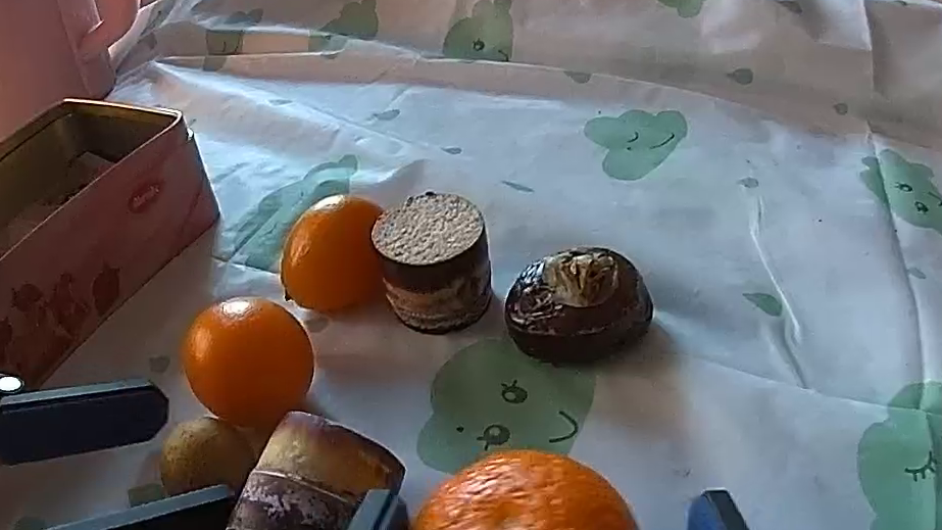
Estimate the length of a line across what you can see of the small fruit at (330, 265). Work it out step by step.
Real size ~ 3.6 cm
Opposite edges: (330, 197), (331, 312)
Size in pixels = sqrt((331 - 330)**2 + (312 - 197)**2) = 115 px
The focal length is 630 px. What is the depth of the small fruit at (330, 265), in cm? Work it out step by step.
Depth = focal length * real size / size in pixels = 630 * 3.6 / 115 = 19.7 cm
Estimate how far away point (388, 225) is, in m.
0.178
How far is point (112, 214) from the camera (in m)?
0.186
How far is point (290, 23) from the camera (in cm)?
35.8
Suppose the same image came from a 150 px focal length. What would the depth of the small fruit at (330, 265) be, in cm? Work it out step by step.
Depth = focal length * real size / size in pixels = 150 * 3.6 / 115 = 4.7 cm
